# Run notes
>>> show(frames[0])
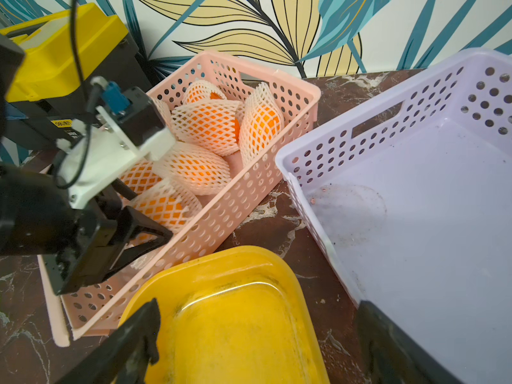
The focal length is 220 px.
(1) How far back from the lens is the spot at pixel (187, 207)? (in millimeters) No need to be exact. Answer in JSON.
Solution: {"value_mm": 266}
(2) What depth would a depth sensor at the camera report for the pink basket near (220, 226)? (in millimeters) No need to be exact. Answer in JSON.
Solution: {"value_mm": 253}
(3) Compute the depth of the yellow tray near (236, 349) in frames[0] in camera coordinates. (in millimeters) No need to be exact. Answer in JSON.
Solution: {"value_mm": 214}
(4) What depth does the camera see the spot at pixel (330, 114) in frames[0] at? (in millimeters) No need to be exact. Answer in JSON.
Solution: {"value_mm": 348}
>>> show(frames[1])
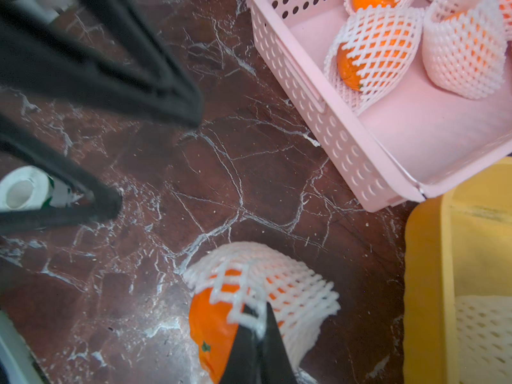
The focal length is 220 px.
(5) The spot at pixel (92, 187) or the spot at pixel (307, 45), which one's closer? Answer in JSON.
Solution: {"value": "spot at pixel (92, 187)"}
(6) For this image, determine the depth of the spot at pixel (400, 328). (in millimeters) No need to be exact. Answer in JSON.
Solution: {"value_mm": 177}
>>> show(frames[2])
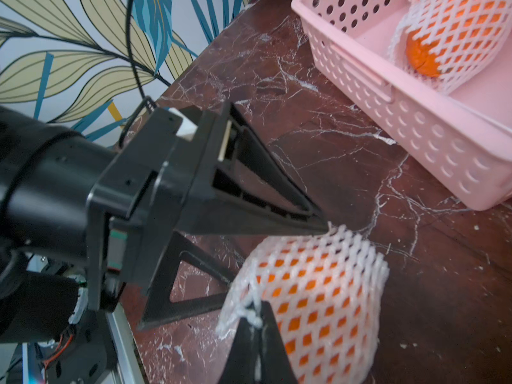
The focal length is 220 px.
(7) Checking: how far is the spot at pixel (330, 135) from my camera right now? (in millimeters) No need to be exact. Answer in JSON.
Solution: {"value_mm": 238}
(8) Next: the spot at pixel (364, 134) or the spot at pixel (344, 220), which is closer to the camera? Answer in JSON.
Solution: {"value": "spot at pixel (344, 220)"}
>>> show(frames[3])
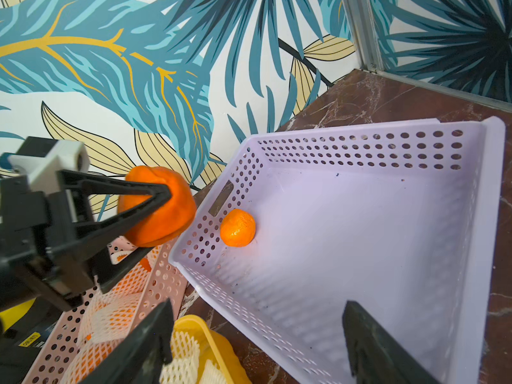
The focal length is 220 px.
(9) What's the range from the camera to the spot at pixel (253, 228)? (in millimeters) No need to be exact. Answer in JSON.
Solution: {"value_mm": 360}
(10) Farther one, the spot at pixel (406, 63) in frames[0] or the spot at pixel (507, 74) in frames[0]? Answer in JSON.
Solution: {"value": "spot at pixel (406, 63) in frames[0]"}
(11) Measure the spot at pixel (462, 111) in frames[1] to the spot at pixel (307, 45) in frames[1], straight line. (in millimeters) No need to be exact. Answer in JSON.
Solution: {"value_mm": 188}
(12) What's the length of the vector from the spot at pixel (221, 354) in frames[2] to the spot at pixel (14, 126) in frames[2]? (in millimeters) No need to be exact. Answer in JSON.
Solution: {"value_mm": 194}
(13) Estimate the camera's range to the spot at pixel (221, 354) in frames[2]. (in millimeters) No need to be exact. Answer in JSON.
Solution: {"value_mm": 184}
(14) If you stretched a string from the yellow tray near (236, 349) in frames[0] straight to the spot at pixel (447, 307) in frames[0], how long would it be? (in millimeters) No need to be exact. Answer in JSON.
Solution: {"value_mm": 198}
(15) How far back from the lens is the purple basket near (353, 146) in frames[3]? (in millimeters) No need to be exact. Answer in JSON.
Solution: {"value_mm": 300}
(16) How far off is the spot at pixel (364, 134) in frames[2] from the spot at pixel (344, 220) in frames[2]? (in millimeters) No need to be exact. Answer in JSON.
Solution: {"value_mm": 91}
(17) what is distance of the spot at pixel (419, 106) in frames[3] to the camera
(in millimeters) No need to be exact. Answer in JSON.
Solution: {"value_mm": 344}
